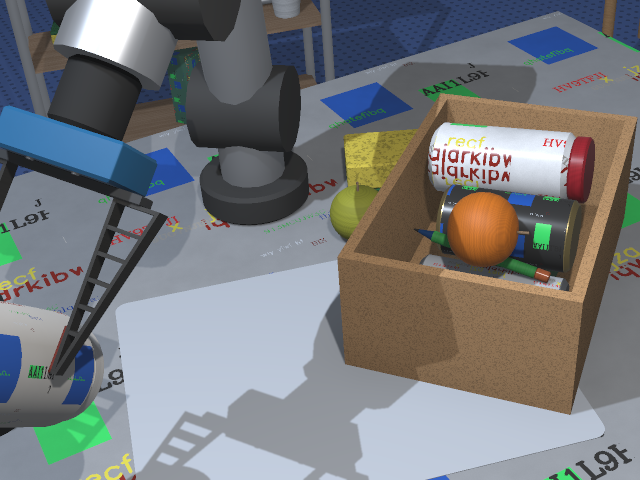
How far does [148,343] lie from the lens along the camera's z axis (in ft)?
3.05

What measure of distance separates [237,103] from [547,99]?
1.486 ft

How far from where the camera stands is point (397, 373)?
2.857 feet

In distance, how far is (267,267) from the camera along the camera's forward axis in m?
1.02

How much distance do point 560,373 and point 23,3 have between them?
1.60 metres

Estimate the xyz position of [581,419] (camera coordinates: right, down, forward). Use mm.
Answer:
(215, 148, 816)

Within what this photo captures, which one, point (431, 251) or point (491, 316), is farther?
point (431, 251)

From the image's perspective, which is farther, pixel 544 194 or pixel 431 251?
pixel 431 251

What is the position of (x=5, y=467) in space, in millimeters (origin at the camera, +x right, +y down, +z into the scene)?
(-259, 188, 818)

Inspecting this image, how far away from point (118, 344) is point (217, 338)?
0.09m

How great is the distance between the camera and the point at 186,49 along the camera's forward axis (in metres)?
2.08

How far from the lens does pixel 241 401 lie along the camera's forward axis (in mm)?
860

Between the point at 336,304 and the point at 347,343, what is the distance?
3.57 inches

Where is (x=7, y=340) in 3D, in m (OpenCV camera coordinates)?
(-0.177, 0.057, 0.561)

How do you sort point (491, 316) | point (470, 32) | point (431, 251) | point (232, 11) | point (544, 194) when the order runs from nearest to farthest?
point (232, 11)
point (491, 316)
point (544, 194)
point (431, 251)
point (470, 32)

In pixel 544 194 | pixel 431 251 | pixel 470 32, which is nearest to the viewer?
pixel 544 194

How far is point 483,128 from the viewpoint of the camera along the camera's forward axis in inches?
36.90

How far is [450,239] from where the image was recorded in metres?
0.85

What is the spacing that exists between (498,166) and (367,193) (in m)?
0.15

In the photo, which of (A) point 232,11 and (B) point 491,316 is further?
(B) point 491,316

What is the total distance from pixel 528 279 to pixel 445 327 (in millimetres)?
109

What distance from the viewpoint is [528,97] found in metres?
1.27

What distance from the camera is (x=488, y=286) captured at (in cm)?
77.7
